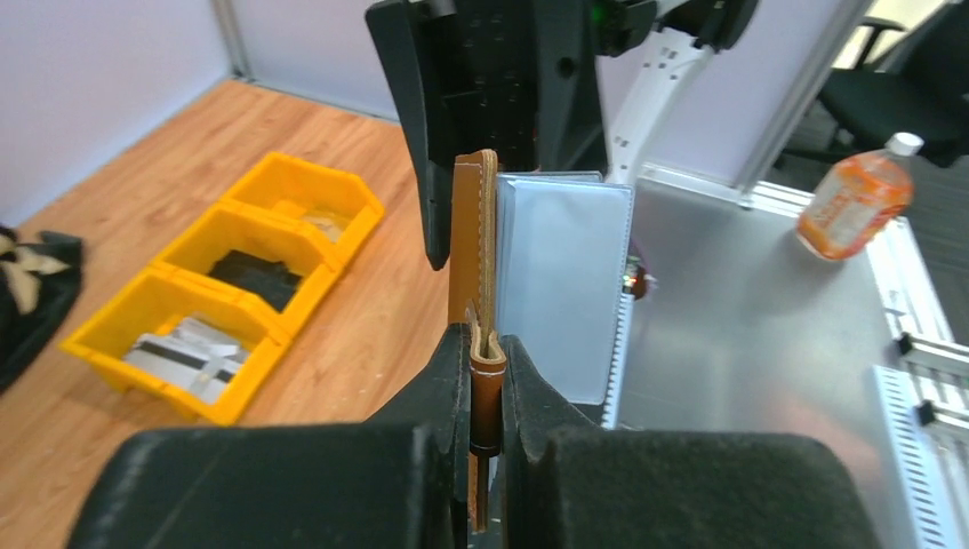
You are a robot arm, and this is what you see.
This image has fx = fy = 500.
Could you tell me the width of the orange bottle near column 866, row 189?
0.109 meters
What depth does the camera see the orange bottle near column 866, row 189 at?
0.690 meters
